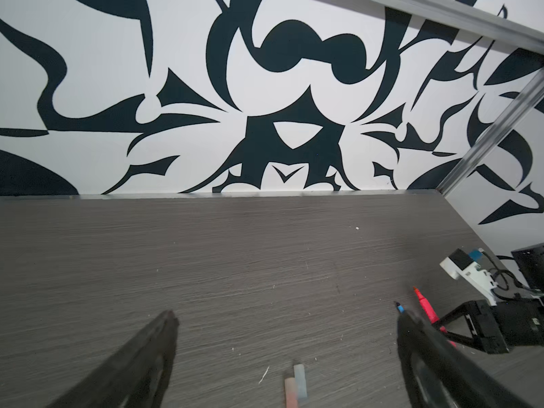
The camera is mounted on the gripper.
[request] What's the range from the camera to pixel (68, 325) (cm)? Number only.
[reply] 34.0
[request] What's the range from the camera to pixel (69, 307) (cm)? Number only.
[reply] 35.4
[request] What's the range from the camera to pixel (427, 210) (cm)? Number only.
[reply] 66.5
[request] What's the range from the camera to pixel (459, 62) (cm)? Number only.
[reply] 47.0
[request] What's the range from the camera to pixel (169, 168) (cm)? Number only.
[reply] 50.6
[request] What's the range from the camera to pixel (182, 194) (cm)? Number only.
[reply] 55.0
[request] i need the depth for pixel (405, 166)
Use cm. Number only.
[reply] 67.0
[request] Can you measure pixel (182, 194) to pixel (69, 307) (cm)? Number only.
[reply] 26.7
